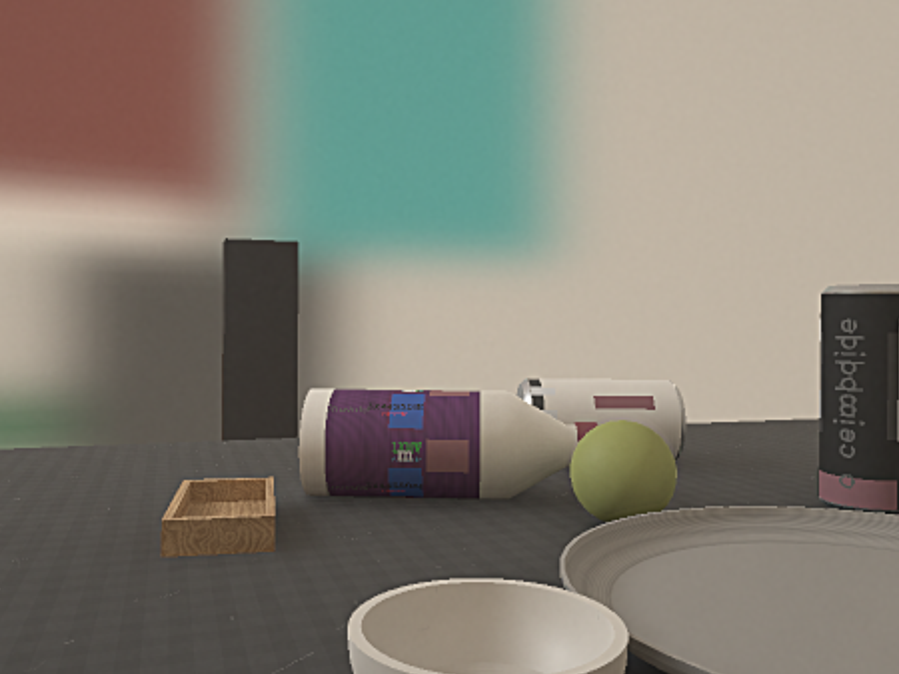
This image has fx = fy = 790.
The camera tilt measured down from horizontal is 1 degree.
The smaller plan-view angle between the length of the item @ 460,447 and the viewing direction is 88 degrees.
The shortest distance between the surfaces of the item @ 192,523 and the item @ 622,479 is 16 centimeters.
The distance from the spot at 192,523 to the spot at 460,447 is 16 centimeters.
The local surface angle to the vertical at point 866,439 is 0 degrees.
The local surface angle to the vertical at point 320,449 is 1 degree.
